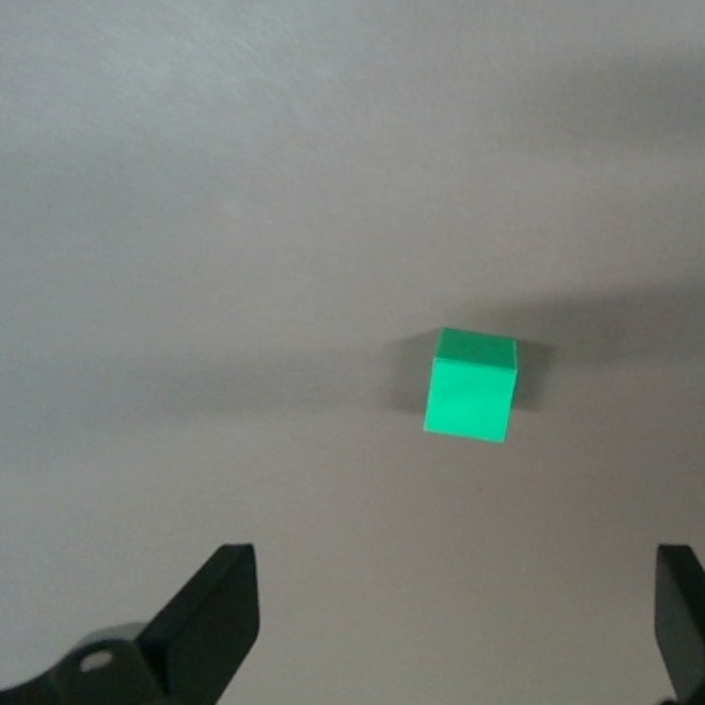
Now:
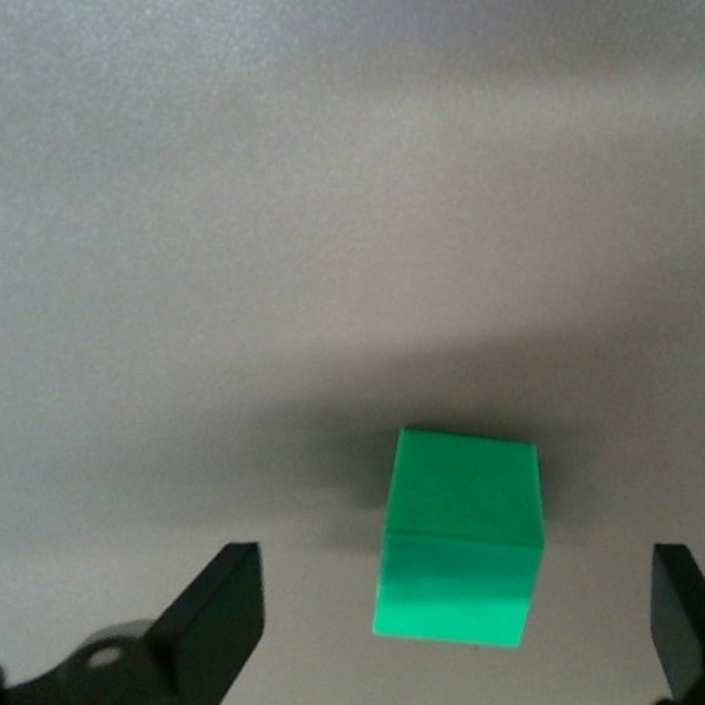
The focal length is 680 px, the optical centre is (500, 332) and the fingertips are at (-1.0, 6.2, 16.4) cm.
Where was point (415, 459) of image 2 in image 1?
[449, 338]
